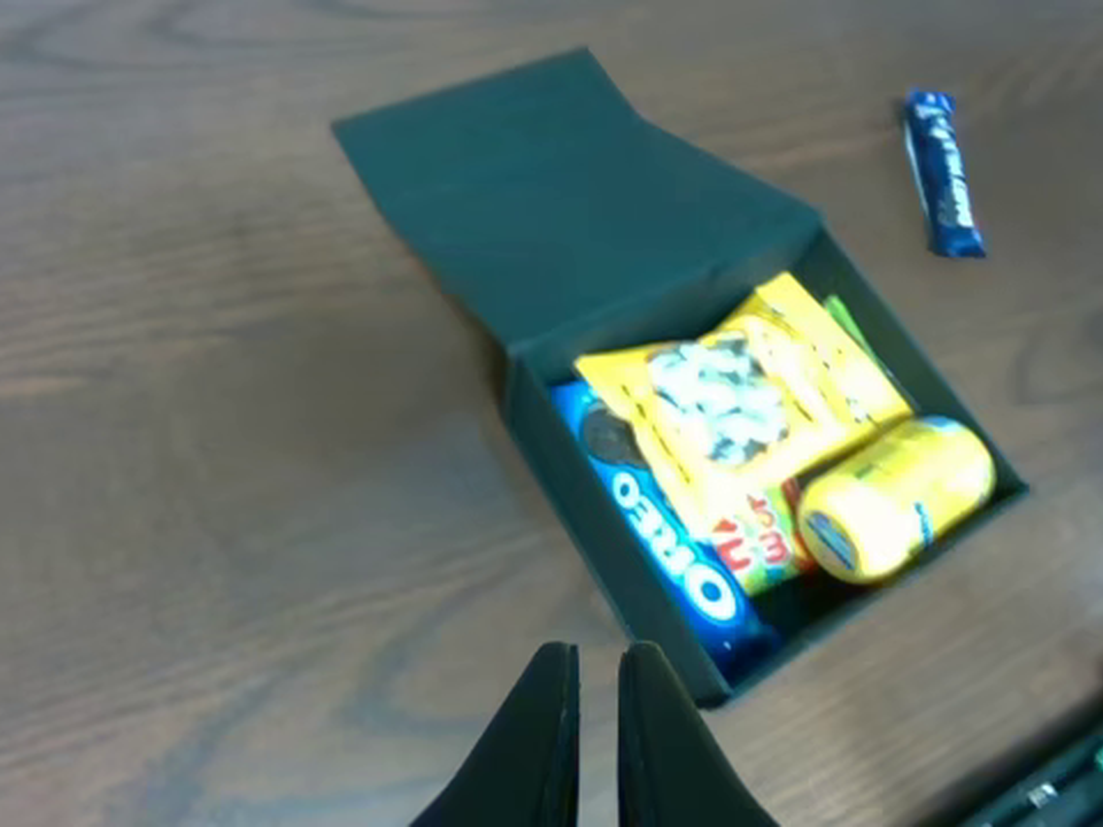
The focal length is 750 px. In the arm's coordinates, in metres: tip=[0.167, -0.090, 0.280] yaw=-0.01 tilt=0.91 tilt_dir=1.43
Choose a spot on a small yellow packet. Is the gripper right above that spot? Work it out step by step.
Small yellow packet: pixel (743, 403)
Spot straight below the gripper: (486, 740)
Gap right in the image ~ 0.122 m
Gap up in the image ~ 0.166 m
Image right, in the arm's axes = (cos(yaw), sin(yaw)) = (cos(-0.01), sin(-0.01)) = (1.000, -0.010)
Image up, in the arm's axes = (-sin(yaw), cos(yaw)) = (0.010, 1.000)
Move = gap right * image right + gap up * image up = 0.122 * (1.000, -0.010) + 0.166 * (0.010, 1.000) = (0.124, 0.165) m
Target = tip + move = (0.167, -0.090) + (0.124, 0.165) = (0.291, 0.075) m
Distance to move = sqrt(0.124**2 + 0.165**2) = 0.206 m
Lined up (within 0.02 m)? 0.206 >= 0.02, so no
